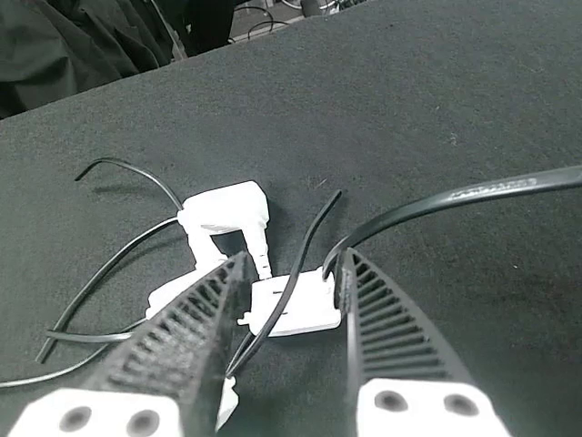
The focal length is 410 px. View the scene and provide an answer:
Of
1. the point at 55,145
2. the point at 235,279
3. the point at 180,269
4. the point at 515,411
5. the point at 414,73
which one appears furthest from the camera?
the point at 55,145

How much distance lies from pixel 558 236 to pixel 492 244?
0.109ft

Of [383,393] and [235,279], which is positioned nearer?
[383,393]

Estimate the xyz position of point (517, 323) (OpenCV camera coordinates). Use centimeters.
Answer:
(11.5, 5.5, 20.5)

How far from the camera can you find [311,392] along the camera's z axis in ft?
0.697

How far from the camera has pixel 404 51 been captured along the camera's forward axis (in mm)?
301

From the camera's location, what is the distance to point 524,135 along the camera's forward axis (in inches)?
9.83

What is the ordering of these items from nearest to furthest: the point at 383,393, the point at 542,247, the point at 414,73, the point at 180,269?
the point at 383,393
the point at 542,247
the point at 180,269
the point at 414,73

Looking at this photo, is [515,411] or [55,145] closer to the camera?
[515,411]

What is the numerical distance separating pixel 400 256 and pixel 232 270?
0.136 meters

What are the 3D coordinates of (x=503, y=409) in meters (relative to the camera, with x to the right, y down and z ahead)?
(0.100, 0.090, 0.191)

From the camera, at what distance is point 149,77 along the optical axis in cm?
35.5

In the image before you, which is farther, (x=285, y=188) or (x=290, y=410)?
(x=285, y=188)

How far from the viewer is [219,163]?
0.969 feet

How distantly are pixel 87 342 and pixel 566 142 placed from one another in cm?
31.0

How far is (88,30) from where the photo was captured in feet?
1.685

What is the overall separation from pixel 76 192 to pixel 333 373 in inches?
9.09

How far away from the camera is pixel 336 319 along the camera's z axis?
215 millimetres

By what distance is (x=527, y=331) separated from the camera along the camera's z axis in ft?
0.665

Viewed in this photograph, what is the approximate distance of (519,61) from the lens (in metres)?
0.274

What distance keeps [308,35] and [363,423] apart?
31.4 centimetres

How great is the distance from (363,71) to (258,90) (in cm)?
7.9

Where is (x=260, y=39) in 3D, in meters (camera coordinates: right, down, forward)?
(-0.021, -0.144, 0.344)
